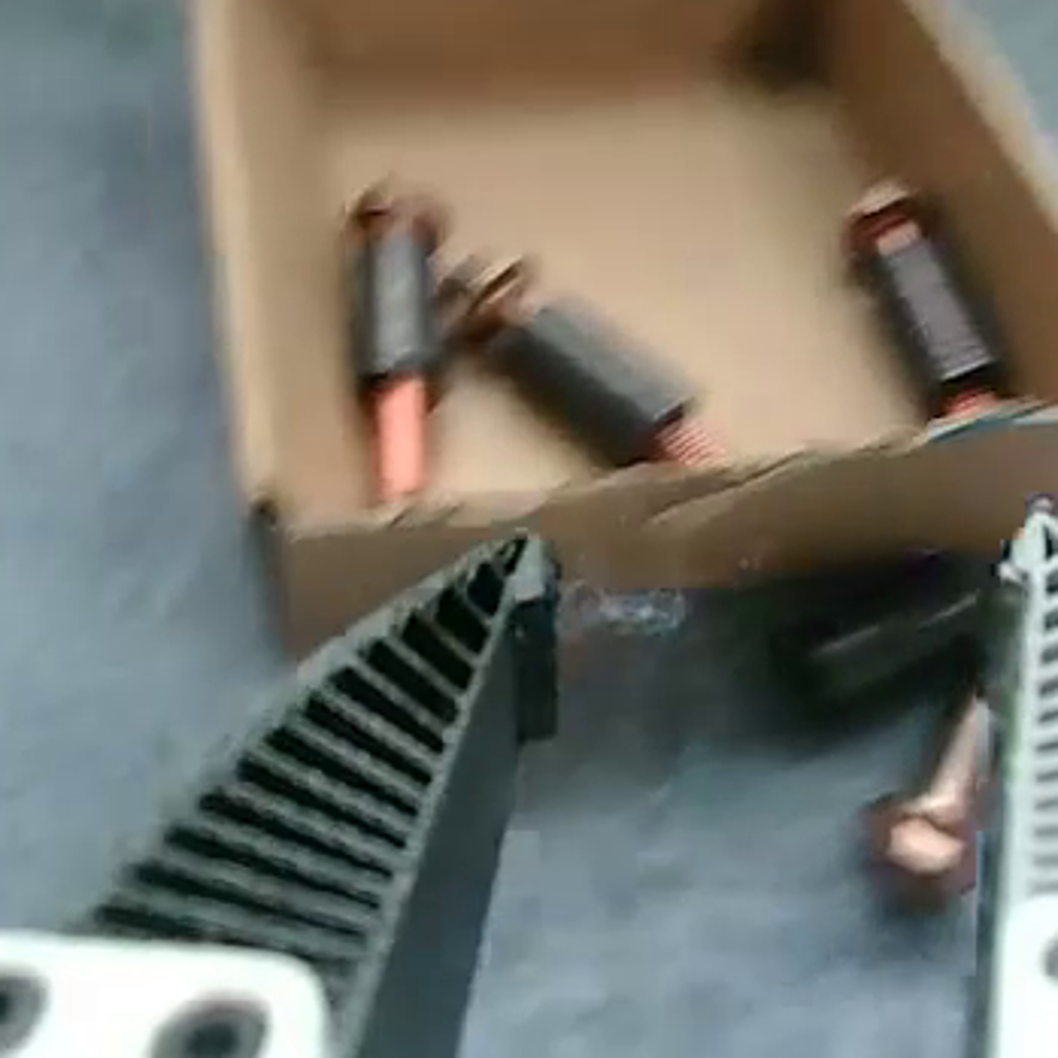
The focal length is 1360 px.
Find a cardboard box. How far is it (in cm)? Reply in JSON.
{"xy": [647, 89], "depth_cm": 34.1}
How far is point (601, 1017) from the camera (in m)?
0.20
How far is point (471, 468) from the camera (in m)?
0.26
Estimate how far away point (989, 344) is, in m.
0.28
